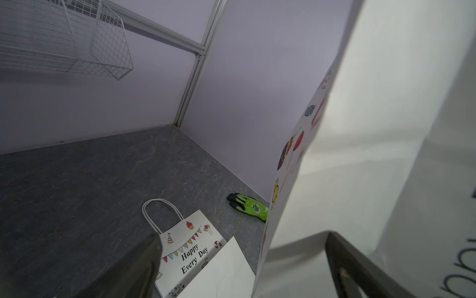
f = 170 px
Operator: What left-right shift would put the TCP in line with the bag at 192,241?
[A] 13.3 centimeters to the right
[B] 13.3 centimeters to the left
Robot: B
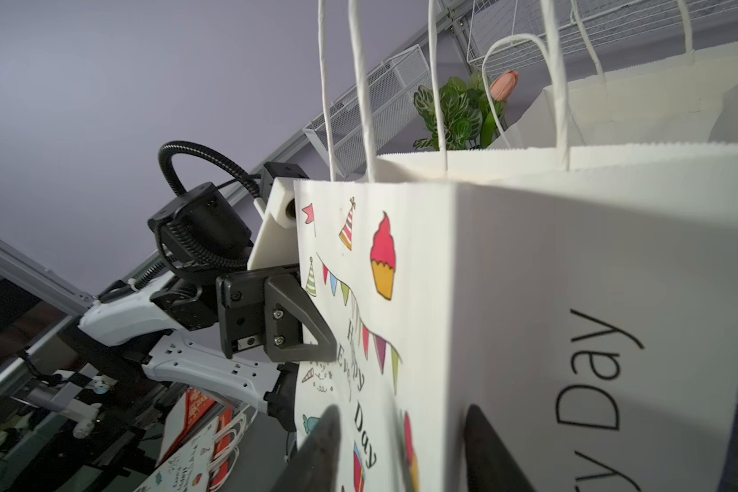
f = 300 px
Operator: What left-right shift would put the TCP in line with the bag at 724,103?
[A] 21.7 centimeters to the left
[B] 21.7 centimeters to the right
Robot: B
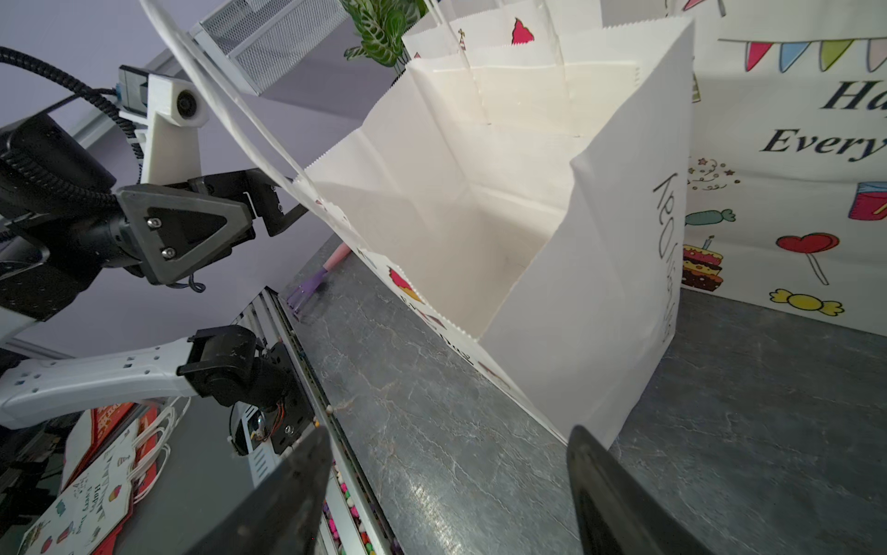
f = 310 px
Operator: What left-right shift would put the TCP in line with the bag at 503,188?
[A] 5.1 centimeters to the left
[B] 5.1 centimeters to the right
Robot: B
